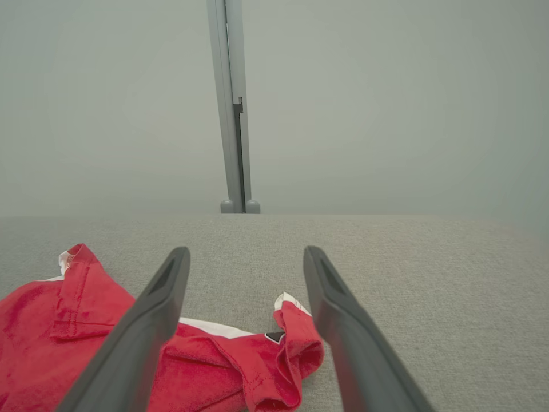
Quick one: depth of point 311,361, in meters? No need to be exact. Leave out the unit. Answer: 0.19
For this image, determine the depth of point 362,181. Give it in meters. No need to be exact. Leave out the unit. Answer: 0.76
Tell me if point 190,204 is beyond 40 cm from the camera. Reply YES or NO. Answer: YES.
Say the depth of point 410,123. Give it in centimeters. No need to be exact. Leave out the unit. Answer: 69
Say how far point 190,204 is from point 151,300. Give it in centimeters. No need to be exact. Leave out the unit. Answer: 77
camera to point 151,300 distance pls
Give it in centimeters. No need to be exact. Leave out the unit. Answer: 7
